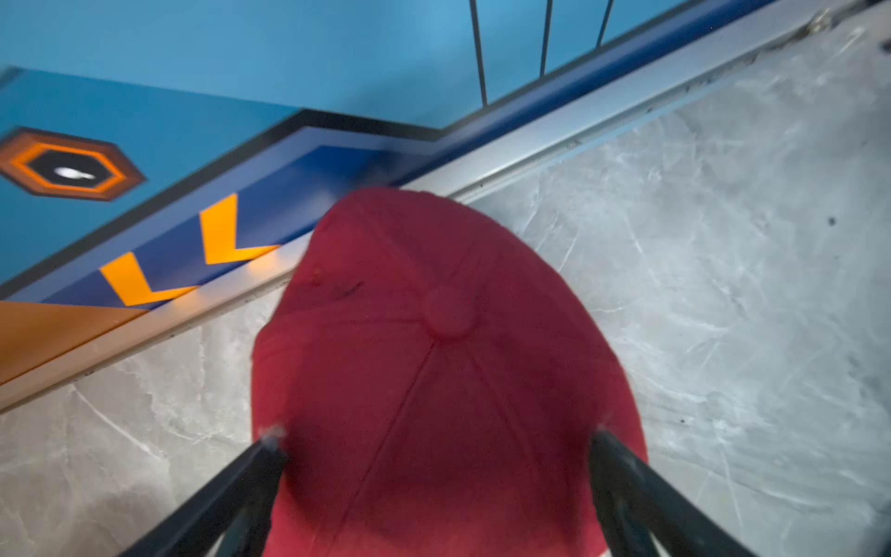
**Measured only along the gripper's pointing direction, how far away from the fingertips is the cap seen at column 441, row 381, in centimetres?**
0.7 centimetres

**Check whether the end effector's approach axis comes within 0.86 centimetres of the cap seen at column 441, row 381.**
No

